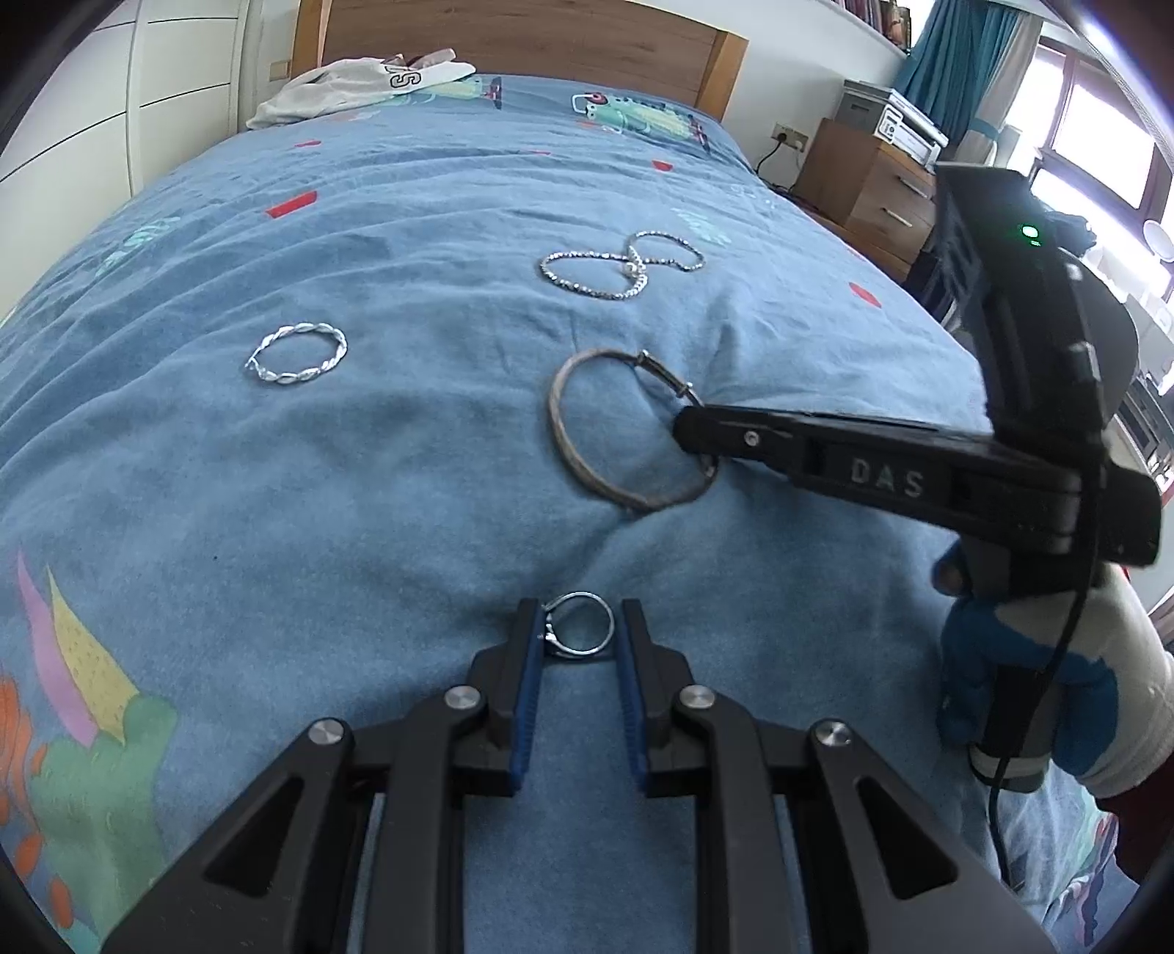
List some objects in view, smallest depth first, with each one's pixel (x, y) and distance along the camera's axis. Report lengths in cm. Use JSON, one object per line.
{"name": "silver twisted bracelet", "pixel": [635, 267], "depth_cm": 23.5}
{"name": "wooden drawer cabinet", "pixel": [880, 201], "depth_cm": 114.3}

